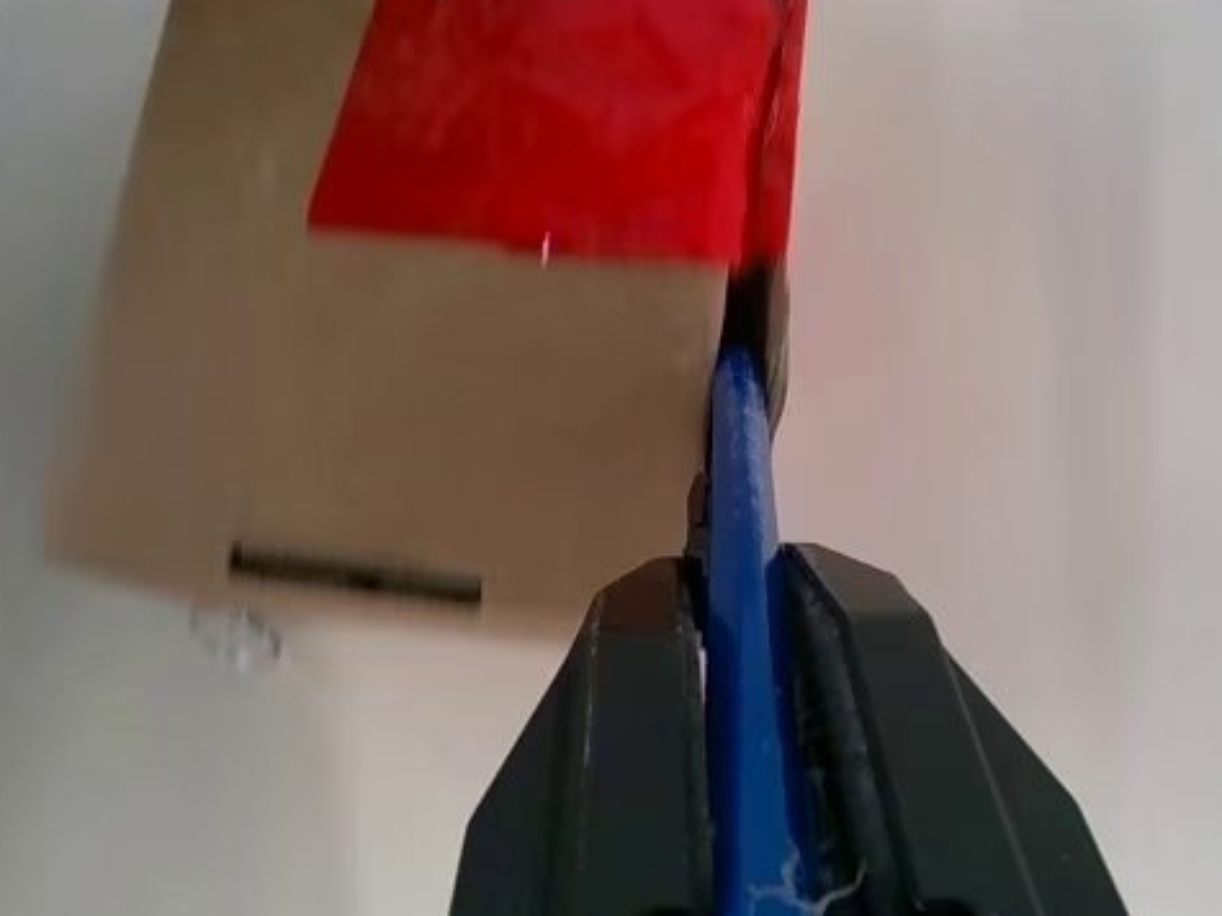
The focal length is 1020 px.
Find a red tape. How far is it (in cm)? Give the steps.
Location: (603, 114)
Opposite edges: (348, 90), (794, 128)
Apparent span = √((794 − 348)² + (128 − 90)²) = 448 px
True span ≈ 6.0 cm
Distance from the camera = focal length × true span / apparent span = 1020 × 6.0 / 448 = 13.7 cm
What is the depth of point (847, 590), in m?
0.08
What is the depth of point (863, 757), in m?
0.06
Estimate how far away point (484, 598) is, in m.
0.12
